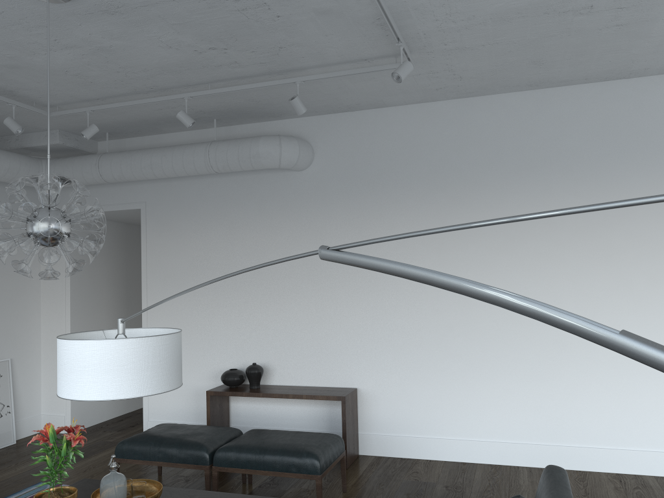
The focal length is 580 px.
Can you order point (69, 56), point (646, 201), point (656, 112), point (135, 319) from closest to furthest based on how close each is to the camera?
point (646, 201) → point (69, 56) → point (656, 112) → point (135, 319)

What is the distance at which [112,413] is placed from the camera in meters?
7.02

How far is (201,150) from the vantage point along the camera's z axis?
5482 millimetres

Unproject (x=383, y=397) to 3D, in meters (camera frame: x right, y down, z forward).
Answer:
(0.47, 1.37, 5.29)

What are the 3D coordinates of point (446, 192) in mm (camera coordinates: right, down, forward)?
(1031, -511, 5183)

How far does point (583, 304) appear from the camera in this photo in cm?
480

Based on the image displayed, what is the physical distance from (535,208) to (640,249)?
882 mm

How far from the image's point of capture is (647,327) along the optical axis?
15.2ft

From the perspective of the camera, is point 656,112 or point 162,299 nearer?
point 656,112

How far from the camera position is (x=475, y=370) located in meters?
5.05

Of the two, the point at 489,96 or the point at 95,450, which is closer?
the point at 489,96

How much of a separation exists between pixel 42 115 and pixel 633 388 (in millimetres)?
5700

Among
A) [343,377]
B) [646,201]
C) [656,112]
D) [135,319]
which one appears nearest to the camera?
[646,201]

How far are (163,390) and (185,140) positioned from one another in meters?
4.46

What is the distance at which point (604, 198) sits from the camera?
15.7ft

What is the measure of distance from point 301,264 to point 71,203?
2.87 meters

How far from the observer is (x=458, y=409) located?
508 cm

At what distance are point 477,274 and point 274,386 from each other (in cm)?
218

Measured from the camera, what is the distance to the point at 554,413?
4.83 metres

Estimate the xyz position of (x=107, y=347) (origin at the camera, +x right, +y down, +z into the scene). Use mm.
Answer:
(-743, 328, 1906)

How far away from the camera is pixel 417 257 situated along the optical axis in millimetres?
5243

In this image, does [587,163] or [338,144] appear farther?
[338,144]

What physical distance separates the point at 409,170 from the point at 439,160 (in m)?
0.29
